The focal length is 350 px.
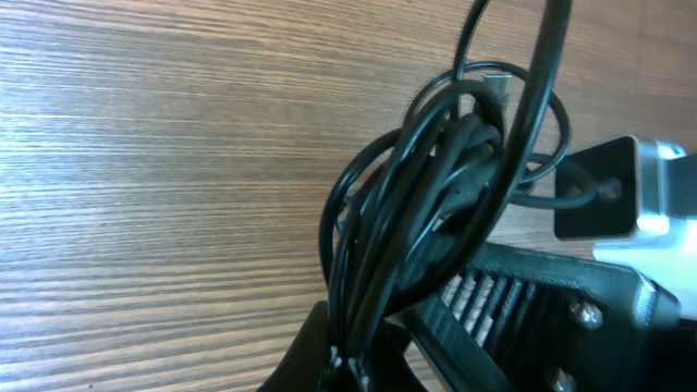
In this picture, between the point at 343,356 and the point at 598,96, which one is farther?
the point at 598,96

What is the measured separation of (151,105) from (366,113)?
122 mm

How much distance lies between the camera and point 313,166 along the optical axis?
216 millimetres

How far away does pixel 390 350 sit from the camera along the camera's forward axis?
0.068 metres

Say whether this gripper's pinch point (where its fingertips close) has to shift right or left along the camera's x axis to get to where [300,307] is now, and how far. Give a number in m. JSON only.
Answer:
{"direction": "left", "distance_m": 0.029}

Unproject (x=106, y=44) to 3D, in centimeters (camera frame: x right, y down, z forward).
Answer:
(-12.3, -7.8, 17.7)

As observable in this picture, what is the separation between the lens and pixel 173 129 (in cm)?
18.9

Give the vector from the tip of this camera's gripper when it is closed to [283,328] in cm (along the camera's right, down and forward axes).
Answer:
(-3.9, 4.6, 11.9)

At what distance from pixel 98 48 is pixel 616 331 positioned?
0.795 feet

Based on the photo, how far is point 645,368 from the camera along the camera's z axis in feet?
0.302

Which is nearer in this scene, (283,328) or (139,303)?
(139,303)

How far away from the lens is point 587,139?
0.293m

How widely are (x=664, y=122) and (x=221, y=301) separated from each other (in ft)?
1.344

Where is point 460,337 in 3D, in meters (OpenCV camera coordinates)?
(0.032, 0.040, 0.101)

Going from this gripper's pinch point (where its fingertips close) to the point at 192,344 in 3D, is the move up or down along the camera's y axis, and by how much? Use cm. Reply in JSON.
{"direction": "down", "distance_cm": 4.9}

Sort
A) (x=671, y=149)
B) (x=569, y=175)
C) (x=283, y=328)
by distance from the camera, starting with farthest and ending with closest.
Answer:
(x=283, y=328) → (x=569, y=175) → (x=671, y=149)

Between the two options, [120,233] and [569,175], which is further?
[120,233]

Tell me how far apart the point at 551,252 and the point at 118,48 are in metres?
0.327

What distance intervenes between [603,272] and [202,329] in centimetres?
19.2

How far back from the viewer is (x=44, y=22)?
16.8 centimetres

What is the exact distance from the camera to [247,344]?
0.207m

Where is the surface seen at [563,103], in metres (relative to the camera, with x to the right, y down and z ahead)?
(0.173, -0.075, 0.282)

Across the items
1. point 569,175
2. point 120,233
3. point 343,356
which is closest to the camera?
point 343,356

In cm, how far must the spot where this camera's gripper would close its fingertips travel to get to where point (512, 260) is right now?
5.4

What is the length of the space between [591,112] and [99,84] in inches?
13.81

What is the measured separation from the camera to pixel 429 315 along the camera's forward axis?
0.103 m

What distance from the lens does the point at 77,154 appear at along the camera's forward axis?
17.5 centimetres
